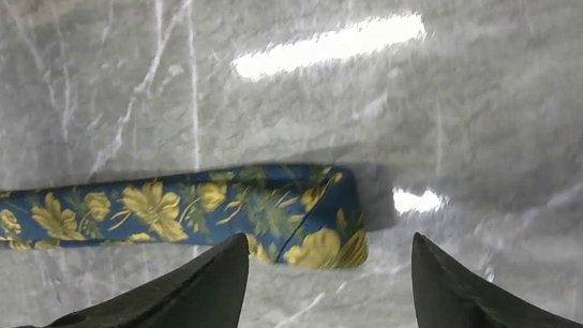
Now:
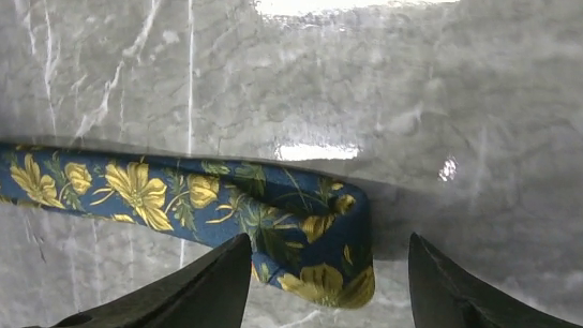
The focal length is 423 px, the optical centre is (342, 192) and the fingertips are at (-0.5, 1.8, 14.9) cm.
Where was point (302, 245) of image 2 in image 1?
[303, 215]
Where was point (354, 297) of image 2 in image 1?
[350, 258]
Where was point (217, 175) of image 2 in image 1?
[223, 180]
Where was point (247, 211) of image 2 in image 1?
[253, 199]
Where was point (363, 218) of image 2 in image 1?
[352, 186]
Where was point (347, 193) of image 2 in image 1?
[336, 172]
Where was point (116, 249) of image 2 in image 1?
[131, 274]
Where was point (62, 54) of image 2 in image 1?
[79, 100]
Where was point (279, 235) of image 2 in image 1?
[282, 212]
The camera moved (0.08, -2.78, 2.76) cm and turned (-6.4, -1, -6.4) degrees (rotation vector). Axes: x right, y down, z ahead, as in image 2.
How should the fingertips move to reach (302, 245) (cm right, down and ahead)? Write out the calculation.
Same point in image 1: (303, 215)
Lens distortion: small
Corrected for the turn = (303, 215) rotated by (6.4, 1, 6.4) degrees = (311, 164)
Parallax in y = 164 - 245 = -81 px
Pixels from centre = 164 - 192 = -28 px
Depth = (focal length * move down - pixels from centre * move ahead) / parallax = (423 * (-2.78) - (-28) * 2.76) / (-81) = (-1175.94 - (-77.28)) / (-81) = -1098.66 / (-81) = 13.6 cm
Right of the camera = (x - centre x) * depth / focal length = (302 - 342) * 13.6 / 423 = -1.3 cm
Down from the camera = (y - centre y) * depth / focal length = (245 - 192) * 13.6 / 423 = 1.7 cm
Offset = (right, down, depth) - fingertips = (-1.3, 1.7, 13.6) - (-0.5, 1.8, 14.9) = (-0.8, -0.1, -1.3) cm
Would closing now pinch that exact spot? maybe
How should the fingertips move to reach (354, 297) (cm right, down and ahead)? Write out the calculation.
Same point in image 1: (350, 258)
Lens distortion: small
Corrected for the turn = (350, 258) rotated by (6.4, 1, 6.4) degrees = (353, 211)
Parallax in y = 211 - 297 = -86 px
Pixels from centre = 211 - 192 = 19 px
Depth = (focal length * move down - pixels from centre * move ahead) / parallax = (423 * (-2.78) - 19 * 2.76) / (-86) = (-1175.94 - 52.44) / (-86) = -1228.38 / (-86) = 14.3 cm
Right of the camera = (x - centre x) * depth / focal length = (354 - 342) * 14.3 / 423 = 0.4 cm
Down from the camera = (y - centre y) * depth / focal length = (297 - 192) * 14.3 / 423 = 3.5 cm
Offset = (right, down, depth) - fingertips = (0.4, 3.5, 14.3) - (-0.5, 1.8, 14.9) = (0.9, 1.7, -0.6) cm
Would closing now pinch that exact spot? yes
